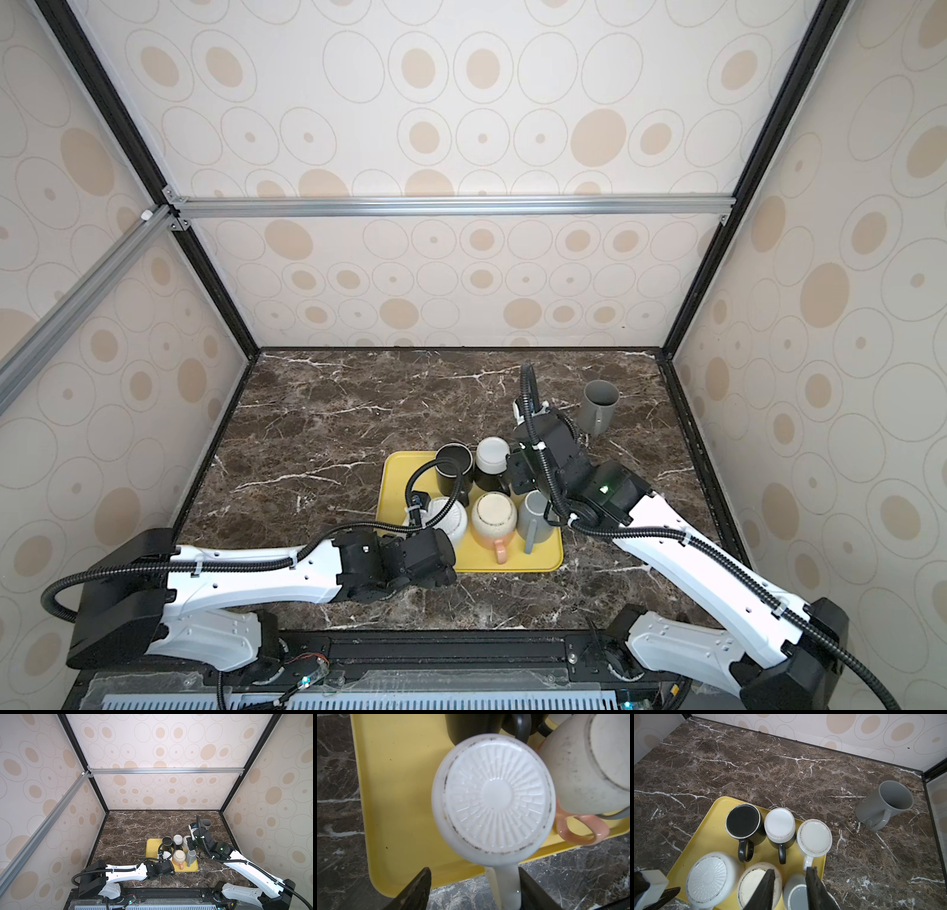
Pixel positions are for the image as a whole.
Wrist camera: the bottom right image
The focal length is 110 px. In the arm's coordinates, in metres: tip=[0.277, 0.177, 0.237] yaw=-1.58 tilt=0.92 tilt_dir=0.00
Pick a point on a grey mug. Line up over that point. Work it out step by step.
Grey mug: pixel (794, 894)
Where the gripper would land: (789, 869)
Error right in the picture ≈ 0.009 m
Error up in the picture ≈ -0.035 m
Picture right, in the arm's axes = (cos(yaw), sin(yaw)) = (cos(-1.58), sin(-1.58)) = (-0.009, -1.000)
Picture up, in the arm's axes = (-sin(yaw), cos(yaw)) = (1.000, -0.009)
Move = error right * picture right + error up * picture up = 0.009 * (-0.009, -1.000) + (-0.035) * (1.000, -0.009) = (-0.035, -0.009) m
Target = tip + move = (0.277, 0.177) + (-0.035, -0.009) = (0.242, 0.168) m
Distance to move = sqrt((-0.035)^2 + (-0.009)^2) = 0.036 m
Lined up before the move (within 0.02 m)? 0.036 >= 0.02, so no
